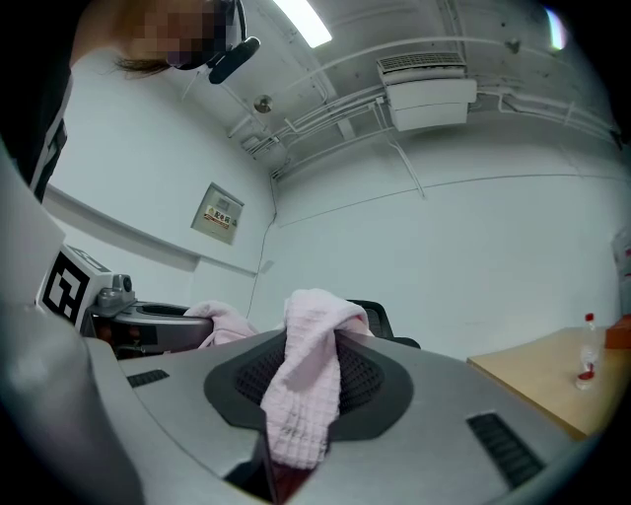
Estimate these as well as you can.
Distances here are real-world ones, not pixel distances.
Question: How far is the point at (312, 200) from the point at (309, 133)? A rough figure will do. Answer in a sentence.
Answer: The estimated distance from the point at (309, 133) to the point at (312, 200) is 1.0 metres.

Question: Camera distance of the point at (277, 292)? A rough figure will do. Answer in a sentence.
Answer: From the lens, the point at (277, 292) is about 1.6 metres away.

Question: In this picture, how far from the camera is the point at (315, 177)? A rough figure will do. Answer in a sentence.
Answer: The z-distance from the camera to the point at (315, 177) is 2.0 metres.

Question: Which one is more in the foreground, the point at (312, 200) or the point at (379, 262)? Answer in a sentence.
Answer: Checking the point at (312, 200) against the point at (379, 262), the one with less depth is the point at (379, 262).

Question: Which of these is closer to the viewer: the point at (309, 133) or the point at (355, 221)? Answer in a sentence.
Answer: Comparing the point at (309, 133) with the point at (355, 221), the nearer to the camera is the point at (355, 221).

